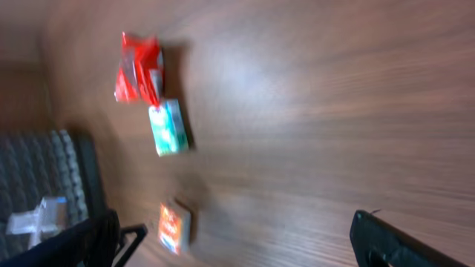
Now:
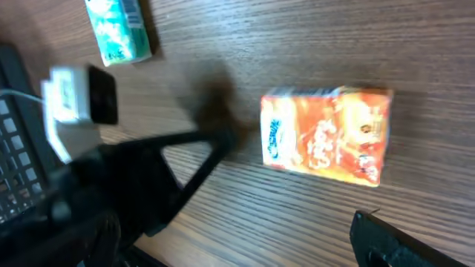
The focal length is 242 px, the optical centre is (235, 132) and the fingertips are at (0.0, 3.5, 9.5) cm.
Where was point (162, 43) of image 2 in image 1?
[196, 141]
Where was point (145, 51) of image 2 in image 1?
[184, 147]
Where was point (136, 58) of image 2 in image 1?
[179, 152]
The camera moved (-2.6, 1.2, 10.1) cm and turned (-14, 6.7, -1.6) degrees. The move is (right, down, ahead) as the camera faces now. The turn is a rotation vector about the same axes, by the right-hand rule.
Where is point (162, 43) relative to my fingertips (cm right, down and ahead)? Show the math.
In image 1: (196, 141)
Lens distortion: small
Corrected for the turn = (196, 141) rotated by (14, -6.7, 1.6) degrees = (166, 79)
Parallax in y = 79 - 43 = 36 px
Pixels from centre = 79 - 132 = -53 px
Depth = (focal length × move down - pixels from centre × move ahead) / parallax = (242 × 1.2 - (-53) × 10.1) / 36 = (290.4 - (-535.3)) / 36 = 825.7 / 36 = 22.9 cm
Right of the camera = (x - centre x) × depth / focal length = (162 - 235) × 22.9 / 242 = -6.9 cm
Down from the camera = (y - centre y) × depth / focal length = (43 - 132) × 22.9 / 242 = -8.4 cm
Offset = (right, down, depth) - fingertips = (-6.9, -8.4, 22.9) - (0.0, 3.5, 9.5) = (-6.9, -11.9, 13.4) cm
Would closing now pinch that exact spot? no
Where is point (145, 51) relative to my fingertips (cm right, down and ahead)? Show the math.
In image 1: (184, 147)
Lens distortion: small
Corrected for the turn = (184, 147) rotated by (14, -6.7, 1.6) degrees = (153, 85)
Parallax in y = 85 - 51 = 34 px
Pixels from centre = 85 - 132 = -47 px
Depth = (focal length × move down - pixels from centre × move ahead) / parallax = (242 × 1.2 - (-47) × 10.1) / 34 = (290.4 - (-474.7)) / 34 = 765.1 / 34 = 22.5 cm
Right of the camera = (x - centre x) × depth / focal length = (145 - 235) × 22.5 / 242 = -8.4 cm
Down from the camera = (y - centre y) × depth / focal length = (51 - 132) × 22.5 / 242 = -7.5 cm
Offset = (right, down, depth) - fingertips = (-8.4, -7.5, 22.5) - (0.0, 3.5, 9.5) = (-8.4, -11.0, 13.0) cm
Would closing now pinch that exact spot? no
